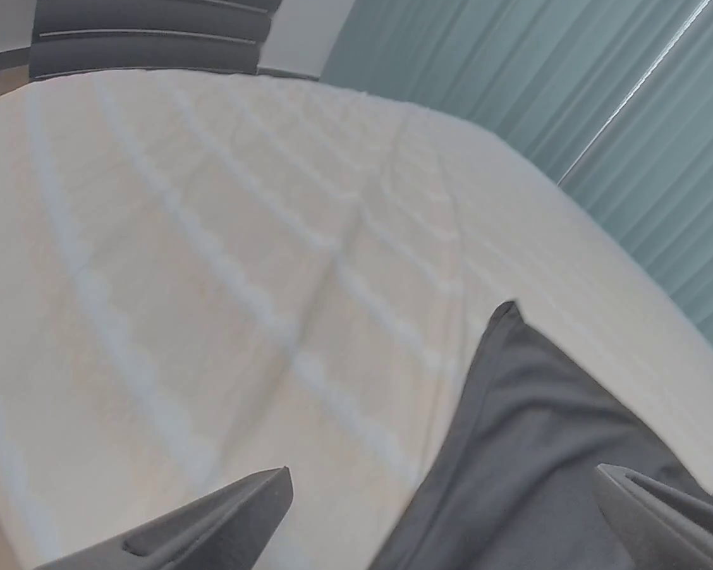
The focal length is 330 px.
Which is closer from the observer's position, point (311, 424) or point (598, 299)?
point (311, 424)

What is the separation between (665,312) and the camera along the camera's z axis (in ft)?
2.26

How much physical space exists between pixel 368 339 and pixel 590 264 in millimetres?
596

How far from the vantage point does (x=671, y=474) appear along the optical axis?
0.21m

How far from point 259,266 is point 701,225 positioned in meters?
1.71

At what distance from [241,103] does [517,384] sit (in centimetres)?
43.2

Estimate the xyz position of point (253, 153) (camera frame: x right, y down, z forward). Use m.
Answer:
(-0.104, -0.128, 0.317)

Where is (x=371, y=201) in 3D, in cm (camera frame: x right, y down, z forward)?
(1.3, -8.5, 33.6)

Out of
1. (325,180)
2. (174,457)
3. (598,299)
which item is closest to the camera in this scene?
(174,457)

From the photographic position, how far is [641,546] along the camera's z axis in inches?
1.65

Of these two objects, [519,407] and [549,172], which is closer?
[519,407]

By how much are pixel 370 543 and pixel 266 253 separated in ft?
0.62

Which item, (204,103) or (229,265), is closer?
(229,265)

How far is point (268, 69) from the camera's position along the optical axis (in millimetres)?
1836

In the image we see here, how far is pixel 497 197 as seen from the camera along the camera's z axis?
1.830ft

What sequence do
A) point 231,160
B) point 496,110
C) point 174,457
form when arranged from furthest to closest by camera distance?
point 496,110, point 231,160, point 174,457

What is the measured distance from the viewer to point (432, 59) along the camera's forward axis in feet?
5.03

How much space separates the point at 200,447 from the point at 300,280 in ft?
0.40

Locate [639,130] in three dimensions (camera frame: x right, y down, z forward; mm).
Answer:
(1164, -716, 1004)

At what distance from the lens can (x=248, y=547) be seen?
70mm

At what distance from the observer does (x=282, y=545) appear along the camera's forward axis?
118 millimetres

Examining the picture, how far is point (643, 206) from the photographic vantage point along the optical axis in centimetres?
108.5

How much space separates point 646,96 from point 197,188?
1658 mm
